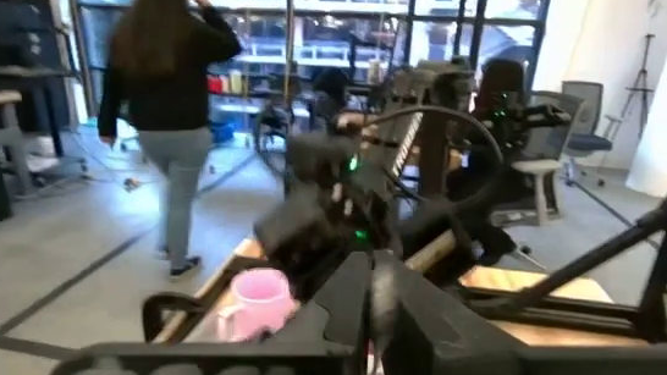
The camera is separated from pixel column 578, row 34 by 12 ft.
Judging by eye, pixel column 604, row 48 is 12 ft from the camera.
Relative to the camera, pixel column 55, row 199 is deeper than pixel column 398, row 321 by 11 ft.
Judging by eye, pixel column 558, row 71 is 12 ft from the camera.
In this image, the depth of pixel column 189, row 171 is roughly 6 ft.
The real-world distance between pixel column 189, row 171 and pixel column 558, row 71 is approximately 11 ft.
The Euclidean distance from pixel column 55, row 199 to pixel column 604, row 48 measures 17 ft.
